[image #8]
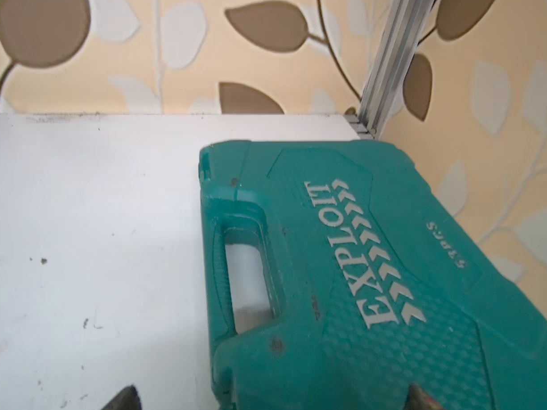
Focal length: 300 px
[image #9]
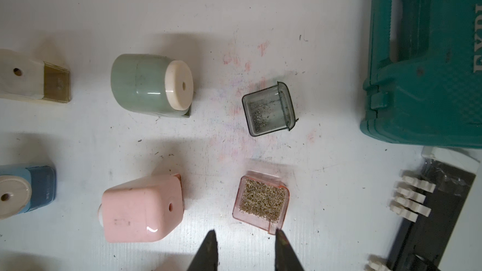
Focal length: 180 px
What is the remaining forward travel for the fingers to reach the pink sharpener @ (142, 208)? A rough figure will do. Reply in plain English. The axial distance from the jaws to the pink sharpener @ (142, 208) is 72 millimeters.
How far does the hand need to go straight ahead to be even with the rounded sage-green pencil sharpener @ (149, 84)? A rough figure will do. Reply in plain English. Projected onto the approach axis, the distance from the fingertips to the rounded sage-green pencil sharpener @ (149, 84) comes to 119 millimeters.
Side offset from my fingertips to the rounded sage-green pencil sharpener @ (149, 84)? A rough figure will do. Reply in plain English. To be in line with the rounded sage-green pencil sharpener @ (149, 84), the fingertips should slide 92 millimeters to the left.
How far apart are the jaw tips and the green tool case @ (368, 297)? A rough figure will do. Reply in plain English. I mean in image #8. Measured at the fingertips, my distance to the green tool case @ (368, 297) is 96 millimeters.
